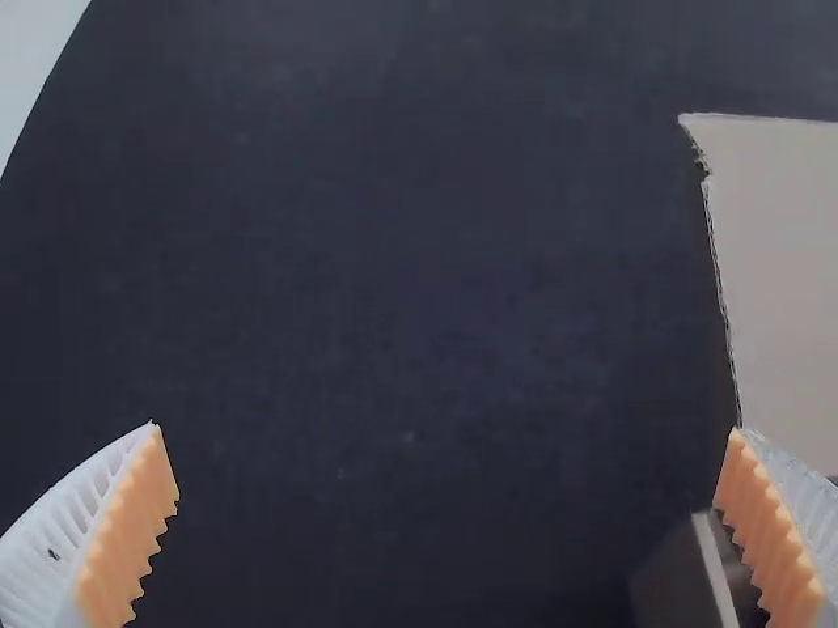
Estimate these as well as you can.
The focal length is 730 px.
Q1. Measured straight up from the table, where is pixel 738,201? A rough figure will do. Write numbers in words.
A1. one hundred fifty-one millimetres

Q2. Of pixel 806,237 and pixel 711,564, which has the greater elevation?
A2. pixel 806,237

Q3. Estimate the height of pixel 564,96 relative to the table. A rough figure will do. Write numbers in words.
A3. zero millimetres

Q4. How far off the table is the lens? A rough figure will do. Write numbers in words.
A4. two hundred ninety-seven millimetres

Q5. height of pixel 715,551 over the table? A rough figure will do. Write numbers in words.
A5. eighty-seven millimetres

